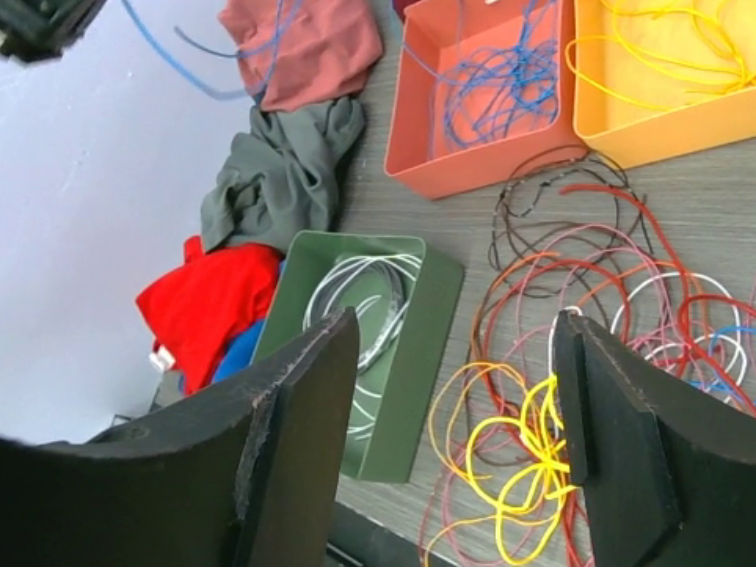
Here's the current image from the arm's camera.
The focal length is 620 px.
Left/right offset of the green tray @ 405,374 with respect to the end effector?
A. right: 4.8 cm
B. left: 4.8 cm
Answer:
B
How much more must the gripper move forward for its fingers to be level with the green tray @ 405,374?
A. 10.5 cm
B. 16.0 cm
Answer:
B
